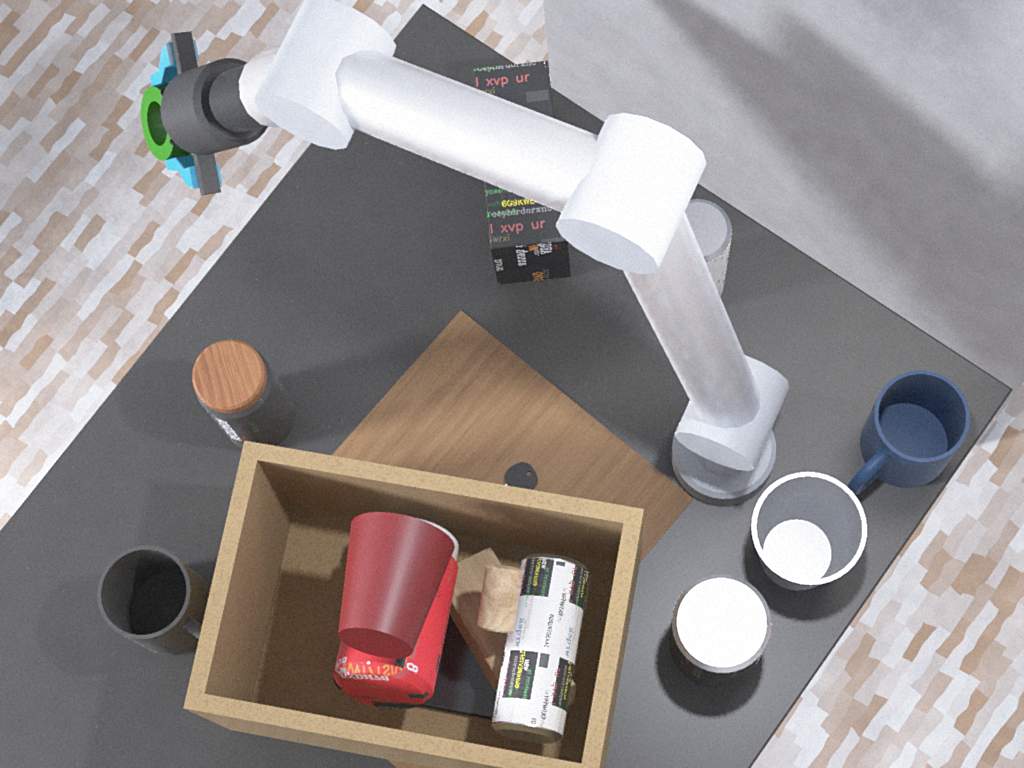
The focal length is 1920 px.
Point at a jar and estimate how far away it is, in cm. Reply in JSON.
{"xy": [243, 393], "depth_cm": 147.0}
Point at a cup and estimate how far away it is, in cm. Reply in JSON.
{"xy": [391, 582], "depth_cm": 136.4}
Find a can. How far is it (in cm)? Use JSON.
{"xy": [719, 630], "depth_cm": 142.7}
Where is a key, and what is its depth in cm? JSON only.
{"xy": [521, 476], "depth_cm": 157.5}
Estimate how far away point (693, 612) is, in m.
1.43
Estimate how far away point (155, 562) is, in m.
1.53
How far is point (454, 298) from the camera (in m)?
1.62
